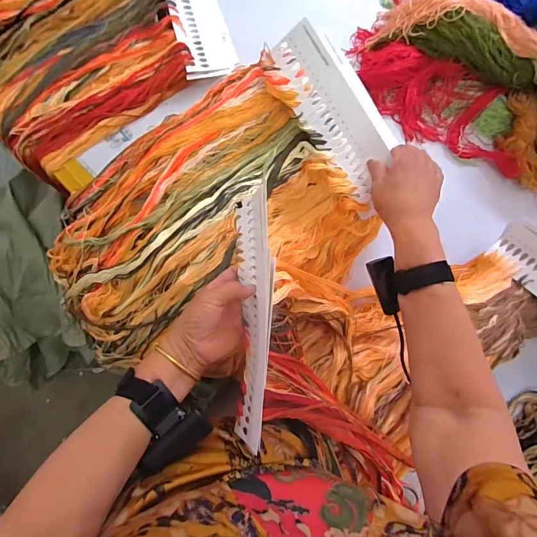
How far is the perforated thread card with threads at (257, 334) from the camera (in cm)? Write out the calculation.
Edges: (255, 186), (254, 455)
Actual size ≈ 29.0 cm
Size in pixels = √((255 - 254)² + (455 - 186)²) = 269 px
Focal length ≈ 360 px
Distance = focal length · actual size / size in pixels = 360 · 29.0 / 269 = 38.8 cm
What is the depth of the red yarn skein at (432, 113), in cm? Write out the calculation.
Edges: (358, 29), (517, 176)
Actual size ≈ 37.3 cm
Size in pixels = √((517 - 358)² + (176 - 29)²) = 217 px
Distance = focal length · actual size / size in pixels = 360 · 37.3 / 217 = 61.9 cm
